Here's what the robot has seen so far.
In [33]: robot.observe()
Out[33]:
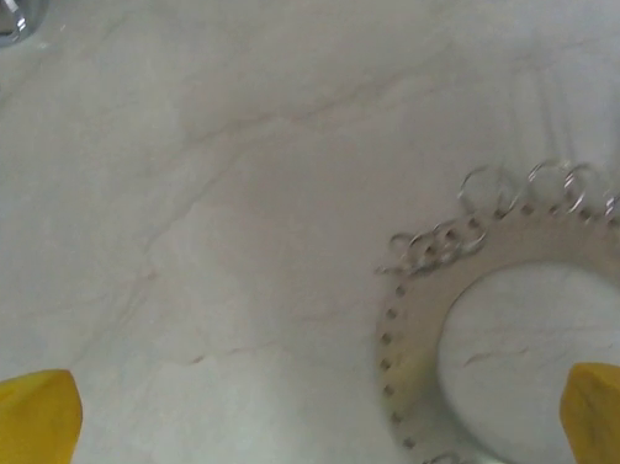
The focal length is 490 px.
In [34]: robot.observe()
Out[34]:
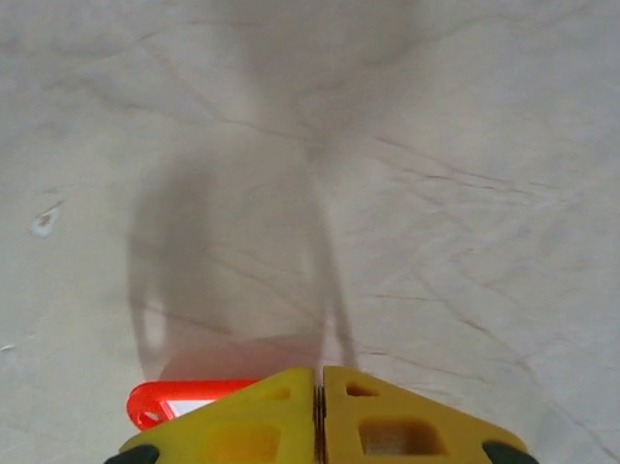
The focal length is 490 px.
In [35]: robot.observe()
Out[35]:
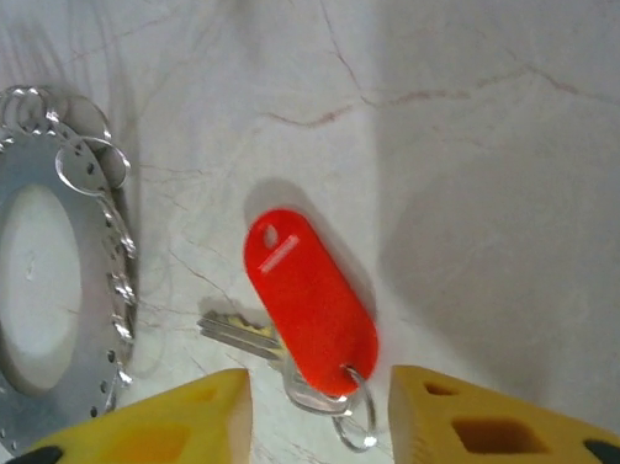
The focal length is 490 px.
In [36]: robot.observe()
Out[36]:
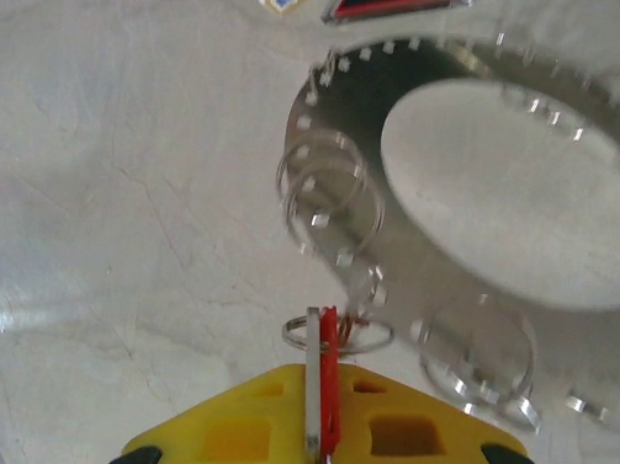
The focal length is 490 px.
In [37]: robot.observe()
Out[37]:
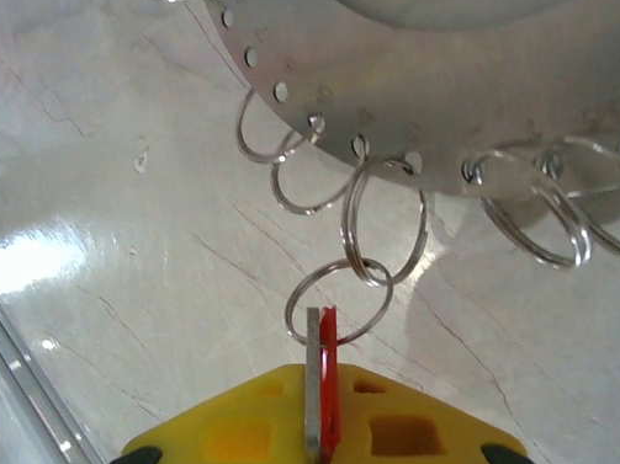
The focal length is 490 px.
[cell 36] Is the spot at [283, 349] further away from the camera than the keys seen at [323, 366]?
Yes
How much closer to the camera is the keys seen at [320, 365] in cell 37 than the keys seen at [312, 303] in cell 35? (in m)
0.042 m
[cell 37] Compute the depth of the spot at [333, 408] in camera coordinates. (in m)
0.068 m
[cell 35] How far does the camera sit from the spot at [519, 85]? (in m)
0.091 m
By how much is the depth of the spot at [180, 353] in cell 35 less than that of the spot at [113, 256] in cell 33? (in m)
0.139 m
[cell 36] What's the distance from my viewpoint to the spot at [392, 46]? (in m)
0.219 m
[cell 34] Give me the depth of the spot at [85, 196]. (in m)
0.122 m
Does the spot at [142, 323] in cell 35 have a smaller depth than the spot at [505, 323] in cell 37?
No
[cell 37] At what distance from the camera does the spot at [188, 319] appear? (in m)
0.158 m
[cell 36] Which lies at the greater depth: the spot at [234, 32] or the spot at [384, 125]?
The spot at [234, 32]
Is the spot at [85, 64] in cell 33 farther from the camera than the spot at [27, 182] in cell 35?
Yes
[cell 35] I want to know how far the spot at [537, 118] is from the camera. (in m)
0.089 m
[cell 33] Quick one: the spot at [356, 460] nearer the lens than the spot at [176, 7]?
Yes
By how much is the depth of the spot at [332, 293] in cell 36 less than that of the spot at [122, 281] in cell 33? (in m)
0.051 m
